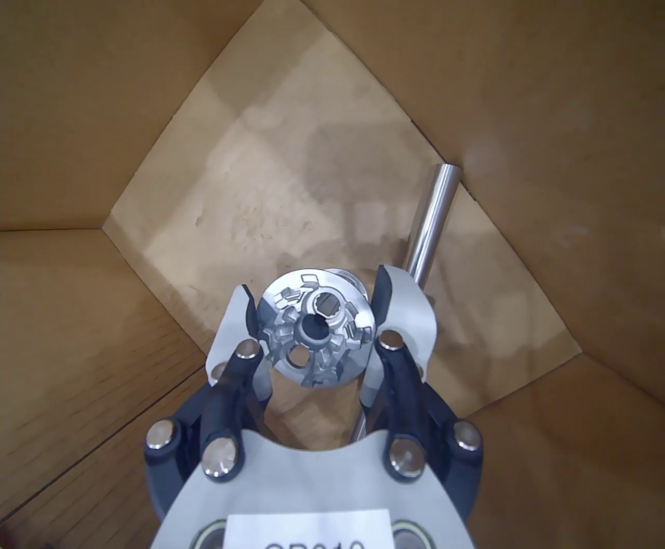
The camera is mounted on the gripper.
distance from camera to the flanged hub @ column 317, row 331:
0.110 m
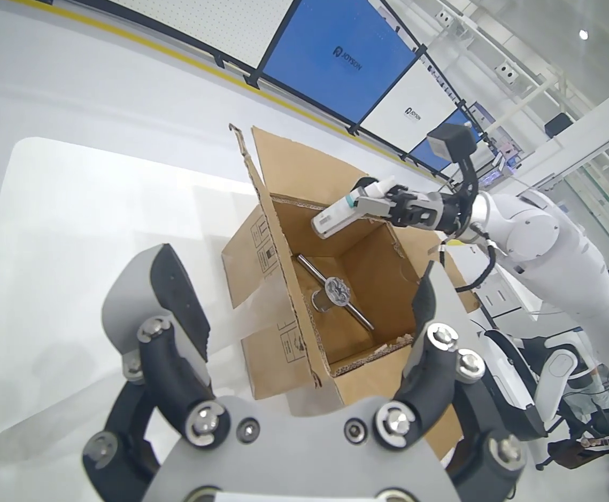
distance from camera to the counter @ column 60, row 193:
0.330 m
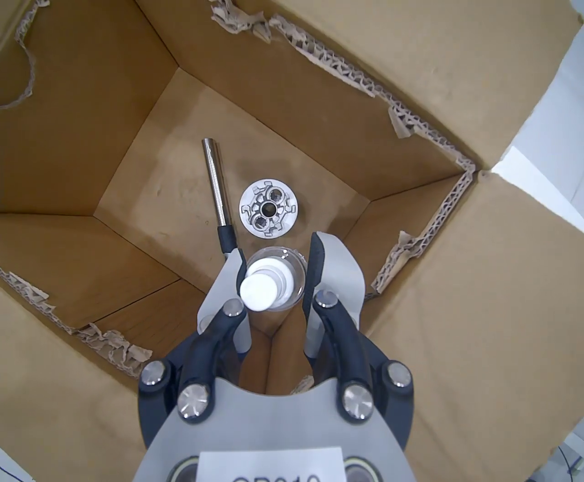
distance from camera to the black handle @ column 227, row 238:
0.265 m
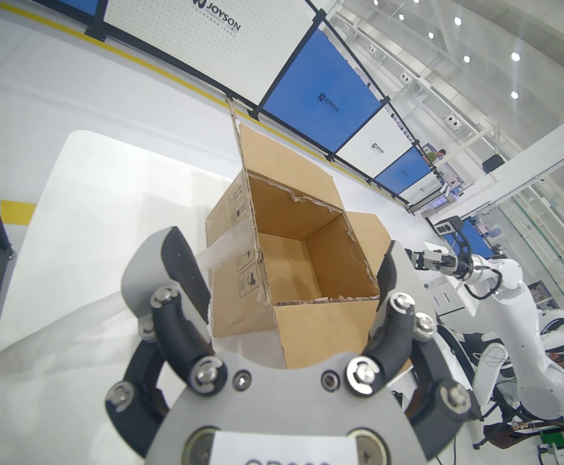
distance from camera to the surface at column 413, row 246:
3.763 m
